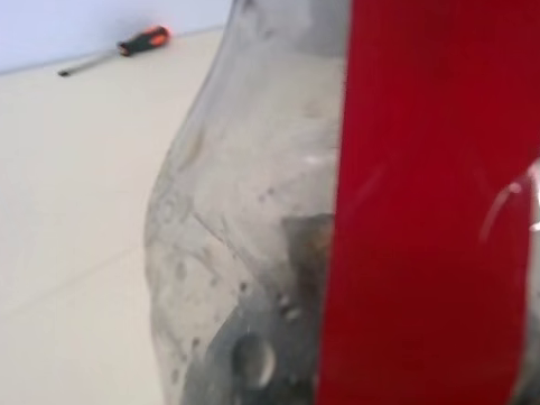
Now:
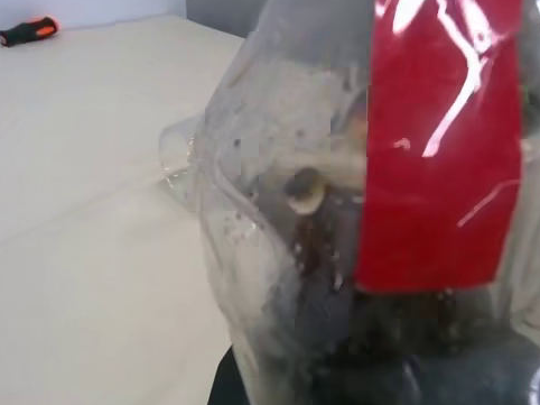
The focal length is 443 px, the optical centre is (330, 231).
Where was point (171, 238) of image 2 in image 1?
hidden
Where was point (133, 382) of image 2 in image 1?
out of view
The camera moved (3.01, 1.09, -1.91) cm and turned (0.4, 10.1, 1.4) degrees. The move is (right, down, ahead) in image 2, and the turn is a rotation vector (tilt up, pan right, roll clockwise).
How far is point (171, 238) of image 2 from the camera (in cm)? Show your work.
Match in image 1: hidden, so can't triangulate
Estimated depth ≈ 32.0 cm
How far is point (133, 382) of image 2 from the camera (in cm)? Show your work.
Match in image 1: out of view, so can't triangulate
Estimated depth ≈ 22.4 cm
